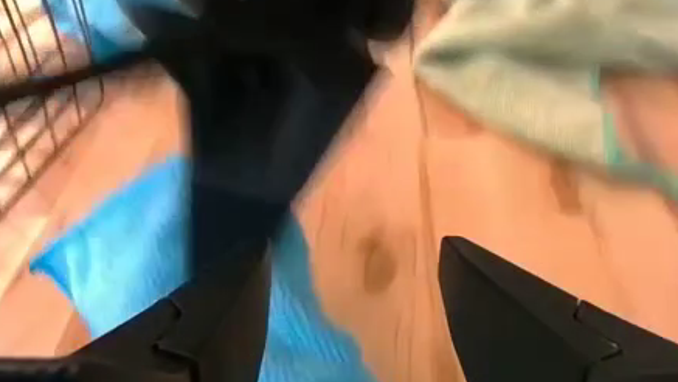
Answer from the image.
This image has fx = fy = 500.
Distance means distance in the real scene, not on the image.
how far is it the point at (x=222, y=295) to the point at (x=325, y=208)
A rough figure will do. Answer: 0.21 m
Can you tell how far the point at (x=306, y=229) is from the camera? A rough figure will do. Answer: 0.28 m
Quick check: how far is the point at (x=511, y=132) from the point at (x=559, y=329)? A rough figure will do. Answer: 0.27 m
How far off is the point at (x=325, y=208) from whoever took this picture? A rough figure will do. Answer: 0.29 m
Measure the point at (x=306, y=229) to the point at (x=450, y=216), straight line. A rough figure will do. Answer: 0.08 m
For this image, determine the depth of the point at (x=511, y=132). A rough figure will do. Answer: 0.32 m
